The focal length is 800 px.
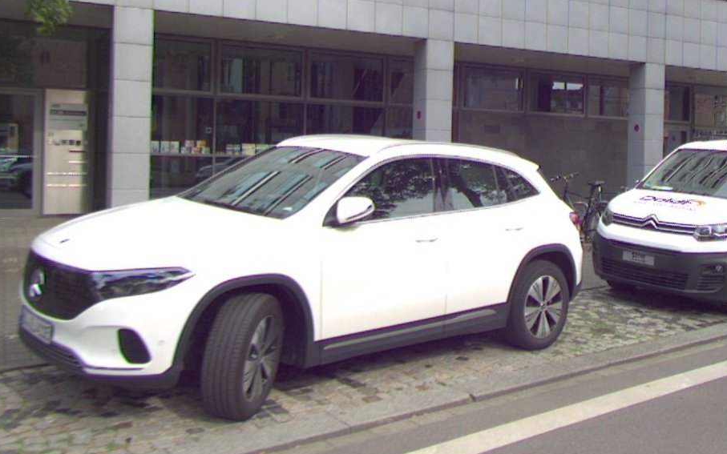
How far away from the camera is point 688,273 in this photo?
7786mm

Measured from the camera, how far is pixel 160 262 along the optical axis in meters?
4.49

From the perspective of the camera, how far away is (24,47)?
855 inches

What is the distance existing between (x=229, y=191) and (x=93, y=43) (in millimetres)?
13905

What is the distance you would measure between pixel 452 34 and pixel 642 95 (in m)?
5.52

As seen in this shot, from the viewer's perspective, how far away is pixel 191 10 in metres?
14.1

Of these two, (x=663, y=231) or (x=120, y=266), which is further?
(x=663, y=231)

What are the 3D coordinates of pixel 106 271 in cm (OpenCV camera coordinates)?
(-139, 23, 452)

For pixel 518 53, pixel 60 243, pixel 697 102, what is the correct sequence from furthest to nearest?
pixel 697 102 > pixel 518 53 > pixel 60 243

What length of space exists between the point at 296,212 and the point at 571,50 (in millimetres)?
14063

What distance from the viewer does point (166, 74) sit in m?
26.6

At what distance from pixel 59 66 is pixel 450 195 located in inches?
752

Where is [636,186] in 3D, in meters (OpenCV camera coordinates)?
(3.15, -0.45, 8.94)

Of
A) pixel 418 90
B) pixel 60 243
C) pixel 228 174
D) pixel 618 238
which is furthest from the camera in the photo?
pixel 418 90

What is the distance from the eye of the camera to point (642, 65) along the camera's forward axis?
60.7 feet

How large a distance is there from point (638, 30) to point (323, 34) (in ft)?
24.8

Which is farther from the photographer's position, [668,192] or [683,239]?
[668,192]

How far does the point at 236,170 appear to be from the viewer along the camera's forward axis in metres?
6.21

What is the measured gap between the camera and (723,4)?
19.1 metres

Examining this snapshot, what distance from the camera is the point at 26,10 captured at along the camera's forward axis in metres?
10.3

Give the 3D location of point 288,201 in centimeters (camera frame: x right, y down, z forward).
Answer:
(-48, -17, 528)

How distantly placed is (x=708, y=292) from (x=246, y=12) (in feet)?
32.0
